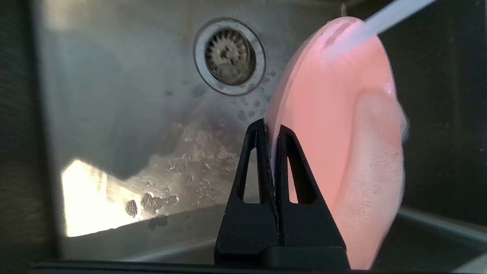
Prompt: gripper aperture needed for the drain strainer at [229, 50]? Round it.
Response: 11 cm

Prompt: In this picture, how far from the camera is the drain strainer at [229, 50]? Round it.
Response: 38 cm

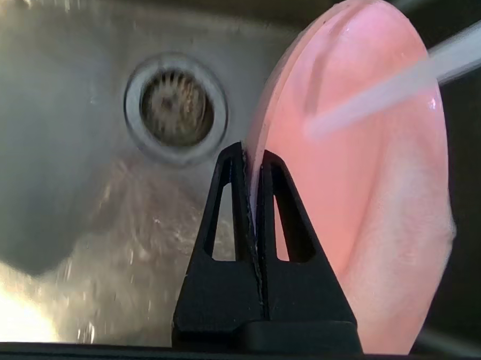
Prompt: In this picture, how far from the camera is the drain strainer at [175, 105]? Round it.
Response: 37 cm

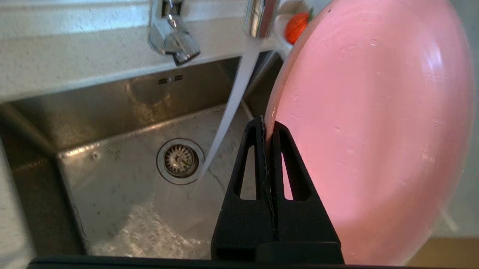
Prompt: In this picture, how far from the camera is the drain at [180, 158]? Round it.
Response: 60 cm

